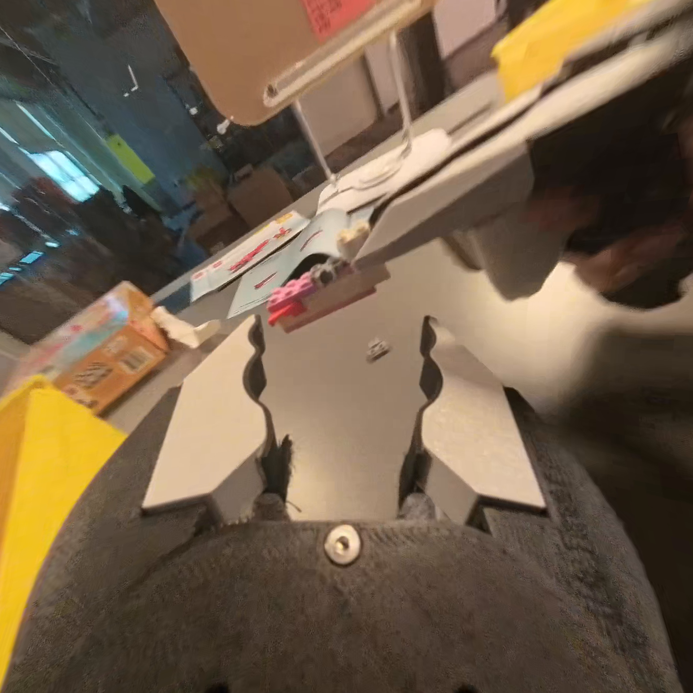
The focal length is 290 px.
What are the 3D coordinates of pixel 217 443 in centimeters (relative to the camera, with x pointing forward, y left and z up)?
(7.2, 3.2, -2.4)

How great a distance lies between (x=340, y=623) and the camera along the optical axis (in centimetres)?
4.2

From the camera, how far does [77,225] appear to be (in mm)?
3689

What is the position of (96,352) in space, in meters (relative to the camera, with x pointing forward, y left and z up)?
(0.353, 0.304, -0.008)

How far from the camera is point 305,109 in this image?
3.35 m

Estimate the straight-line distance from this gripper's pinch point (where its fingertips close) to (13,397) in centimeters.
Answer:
29.4

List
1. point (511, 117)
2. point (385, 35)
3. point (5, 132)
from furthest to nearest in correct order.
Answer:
point (5, 132) → point (385, 35) → point (511, 117)

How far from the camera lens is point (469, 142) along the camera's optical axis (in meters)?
0.12

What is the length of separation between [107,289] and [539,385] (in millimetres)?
4575

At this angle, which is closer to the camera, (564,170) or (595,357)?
(564,170)

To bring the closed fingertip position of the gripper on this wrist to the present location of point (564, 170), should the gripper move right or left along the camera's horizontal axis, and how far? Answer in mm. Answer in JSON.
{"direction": "right", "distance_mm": 64}

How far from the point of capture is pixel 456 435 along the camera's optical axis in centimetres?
7.5

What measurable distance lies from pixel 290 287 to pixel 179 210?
5.33m

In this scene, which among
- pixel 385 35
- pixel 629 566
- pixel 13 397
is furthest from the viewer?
pixel 385 35

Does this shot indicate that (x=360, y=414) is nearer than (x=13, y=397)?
Yes

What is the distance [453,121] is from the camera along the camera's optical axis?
496 millimetres

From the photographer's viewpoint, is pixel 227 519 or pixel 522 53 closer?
pixel 227 519

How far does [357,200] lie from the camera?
45.0 cm

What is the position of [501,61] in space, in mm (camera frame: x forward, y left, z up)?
(269, -143, 263)

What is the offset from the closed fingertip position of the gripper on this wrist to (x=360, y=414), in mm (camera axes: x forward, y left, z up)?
(56, -10, -64)

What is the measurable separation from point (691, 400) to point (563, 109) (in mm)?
143

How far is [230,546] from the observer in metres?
0.05

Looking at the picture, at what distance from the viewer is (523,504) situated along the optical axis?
0.198 feet

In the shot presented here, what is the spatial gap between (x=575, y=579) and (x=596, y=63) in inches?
6.33

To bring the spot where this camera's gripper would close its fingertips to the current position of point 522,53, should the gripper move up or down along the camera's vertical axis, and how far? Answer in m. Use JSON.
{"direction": "up", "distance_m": 0.239}

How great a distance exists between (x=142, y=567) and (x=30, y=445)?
0.631 ft

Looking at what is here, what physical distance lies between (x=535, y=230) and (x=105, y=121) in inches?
216.42
